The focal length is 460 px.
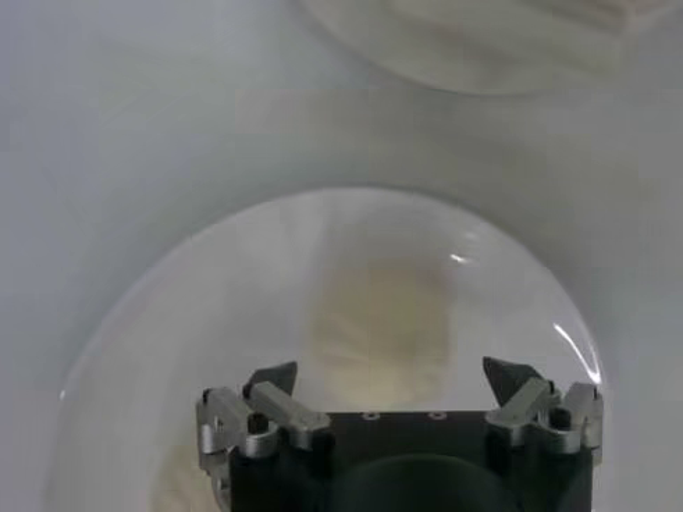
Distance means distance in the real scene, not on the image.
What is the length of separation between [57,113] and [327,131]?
14.0cm

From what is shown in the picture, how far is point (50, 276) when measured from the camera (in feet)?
0.800

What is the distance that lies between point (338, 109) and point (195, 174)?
0.289 ft

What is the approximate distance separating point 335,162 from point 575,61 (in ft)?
0.557

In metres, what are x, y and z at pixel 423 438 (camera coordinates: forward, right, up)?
(0.145, 0.027, -0.059)

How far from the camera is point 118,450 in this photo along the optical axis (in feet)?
0.787

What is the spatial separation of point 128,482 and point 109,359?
65 mm

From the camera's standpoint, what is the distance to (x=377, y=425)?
0.153 m

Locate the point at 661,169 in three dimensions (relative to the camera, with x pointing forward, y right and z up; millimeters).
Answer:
(294, 216, 59)

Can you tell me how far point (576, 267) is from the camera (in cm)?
28.4

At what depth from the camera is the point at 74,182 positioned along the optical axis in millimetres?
247

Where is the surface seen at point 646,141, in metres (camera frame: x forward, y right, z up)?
(0.293, 0.204, 0.077)

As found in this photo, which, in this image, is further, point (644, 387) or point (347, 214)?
point (644, 387)

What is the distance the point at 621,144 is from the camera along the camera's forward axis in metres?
0.290

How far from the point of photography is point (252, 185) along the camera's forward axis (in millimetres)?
259

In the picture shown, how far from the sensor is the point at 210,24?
258 mm

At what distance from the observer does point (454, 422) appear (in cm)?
15.3

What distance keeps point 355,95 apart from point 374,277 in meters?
0.106

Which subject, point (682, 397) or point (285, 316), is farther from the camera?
point (682, 397)

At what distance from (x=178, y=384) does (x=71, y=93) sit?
16.1cm

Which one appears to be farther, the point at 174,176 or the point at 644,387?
the point at 644,387
